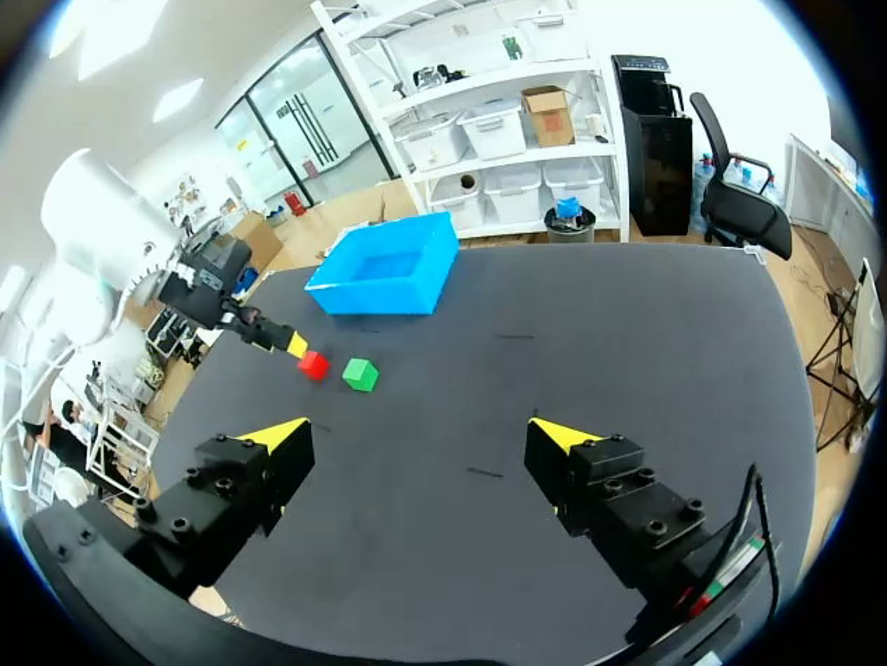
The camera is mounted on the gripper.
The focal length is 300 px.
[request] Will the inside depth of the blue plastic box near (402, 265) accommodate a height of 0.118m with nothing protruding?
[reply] No.
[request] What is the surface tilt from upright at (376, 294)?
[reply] 1°.
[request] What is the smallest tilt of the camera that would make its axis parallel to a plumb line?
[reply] 44°.
